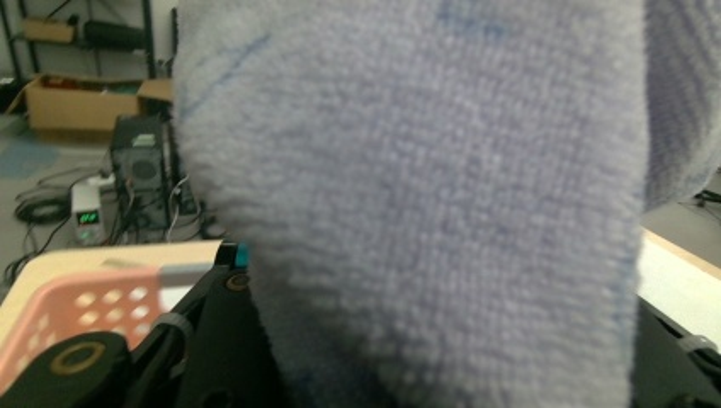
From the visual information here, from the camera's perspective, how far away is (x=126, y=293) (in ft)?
0.81

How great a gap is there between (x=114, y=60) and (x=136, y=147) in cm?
193.4

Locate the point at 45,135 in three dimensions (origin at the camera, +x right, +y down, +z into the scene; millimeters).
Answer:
(-1812, -396, 2100)

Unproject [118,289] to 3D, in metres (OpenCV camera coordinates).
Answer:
(-0.162, 0.057, 0.245)

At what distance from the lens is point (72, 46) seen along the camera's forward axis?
266.2 centimetres

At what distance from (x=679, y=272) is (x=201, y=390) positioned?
734mm

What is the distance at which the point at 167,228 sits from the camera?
59.63 inches

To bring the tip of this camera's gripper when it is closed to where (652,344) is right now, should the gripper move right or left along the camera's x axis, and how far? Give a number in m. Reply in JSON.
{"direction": "right", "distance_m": 0.040}

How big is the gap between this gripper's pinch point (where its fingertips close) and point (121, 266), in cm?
36.7

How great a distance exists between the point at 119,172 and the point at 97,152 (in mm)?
897

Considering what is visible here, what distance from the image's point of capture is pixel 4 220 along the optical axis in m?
1.38

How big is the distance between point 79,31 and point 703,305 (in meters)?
3.56

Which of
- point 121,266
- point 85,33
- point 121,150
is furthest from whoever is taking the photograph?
point 85,33

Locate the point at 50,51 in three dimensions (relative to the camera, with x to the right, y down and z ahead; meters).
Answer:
(-2.216, -1.087, 2.614)

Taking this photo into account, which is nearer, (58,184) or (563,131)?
(563,131)

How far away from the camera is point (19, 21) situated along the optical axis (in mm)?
2488

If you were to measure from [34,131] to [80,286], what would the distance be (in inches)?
101.95

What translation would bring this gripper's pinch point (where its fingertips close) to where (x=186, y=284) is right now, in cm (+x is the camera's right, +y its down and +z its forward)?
(-13.3, 5.0, 14.7)

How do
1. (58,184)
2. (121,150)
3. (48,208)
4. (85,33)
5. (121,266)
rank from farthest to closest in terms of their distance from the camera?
(85,33) > (58,184) > (48,208) > (121,150) > (121,266)

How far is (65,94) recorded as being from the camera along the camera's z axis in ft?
7.31

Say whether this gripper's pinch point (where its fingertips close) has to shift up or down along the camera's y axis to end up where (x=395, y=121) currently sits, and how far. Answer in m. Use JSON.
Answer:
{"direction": "up", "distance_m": 0.018}

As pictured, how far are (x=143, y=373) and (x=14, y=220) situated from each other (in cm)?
184.3

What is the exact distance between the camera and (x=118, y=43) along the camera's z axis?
2.76 meters

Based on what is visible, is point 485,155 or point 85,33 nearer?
point 485,155

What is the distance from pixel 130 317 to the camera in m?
0.25

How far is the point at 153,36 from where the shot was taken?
9.194 feet

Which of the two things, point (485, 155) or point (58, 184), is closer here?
point (485, 155)
